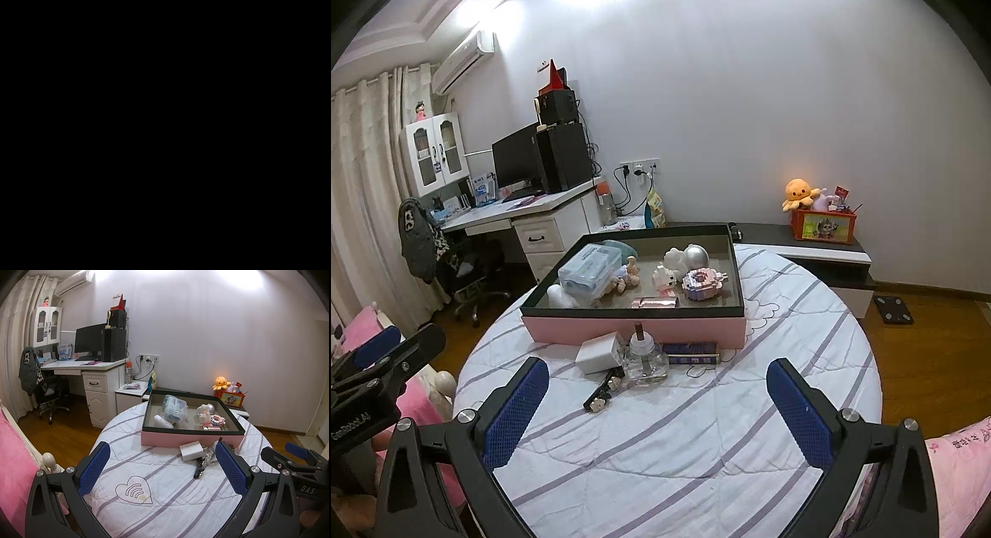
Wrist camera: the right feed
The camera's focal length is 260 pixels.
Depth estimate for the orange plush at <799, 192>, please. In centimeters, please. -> 108.1 centimeters
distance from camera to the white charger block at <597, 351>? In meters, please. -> 0.266 meters
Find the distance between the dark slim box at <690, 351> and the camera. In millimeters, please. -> 269 millimeters
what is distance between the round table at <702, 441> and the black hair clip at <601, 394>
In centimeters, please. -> 11.0 centimeters
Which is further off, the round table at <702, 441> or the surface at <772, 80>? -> the surface at <772, 80>
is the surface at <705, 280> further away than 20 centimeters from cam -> yes
